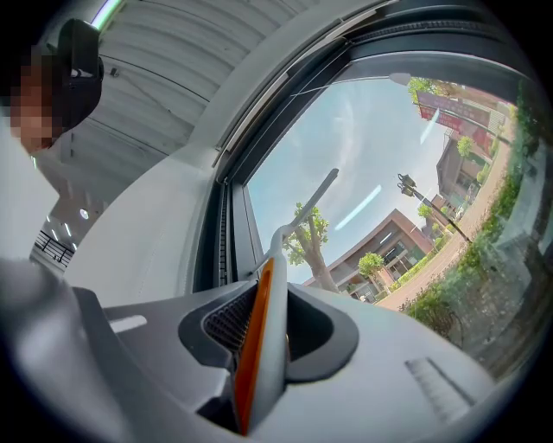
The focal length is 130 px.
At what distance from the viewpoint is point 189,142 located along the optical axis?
39.19 inches

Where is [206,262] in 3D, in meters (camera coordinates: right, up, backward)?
(-0.146, -0.095, -0.255)

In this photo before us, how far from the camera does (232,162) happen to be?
1.557 feet

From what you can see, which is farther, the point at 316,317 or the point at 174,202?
the point at 174,202

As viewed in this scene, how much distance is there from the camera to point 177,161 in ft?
1.59

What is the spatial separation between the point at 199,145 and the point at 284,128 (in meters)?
0.73

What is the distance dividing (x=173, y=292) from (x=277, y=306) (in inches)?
9.16

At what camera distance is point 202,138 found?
0.99 m

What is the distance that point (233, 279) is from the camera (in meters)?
0.22

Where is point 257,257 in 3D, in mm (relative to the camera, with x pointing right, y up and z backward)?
(-39, -95, -307)

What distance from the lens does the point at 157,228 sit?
24.7cm

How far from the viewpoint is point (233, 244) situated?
0.29m

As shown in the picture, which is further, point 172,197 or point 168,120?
point 168,120

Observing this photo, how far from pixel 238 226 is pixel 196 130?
1.19m

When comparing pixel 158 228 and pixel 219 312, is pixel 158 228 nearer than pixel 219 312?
No

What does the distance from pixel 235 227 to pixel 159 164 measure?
16.31 inches

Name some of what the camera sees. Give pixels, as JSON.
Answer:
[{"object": "squeegee", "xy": [257, 364]}, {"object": "window glass", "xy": [380, 146]}]

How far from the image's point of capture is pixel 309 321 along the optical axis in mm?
68
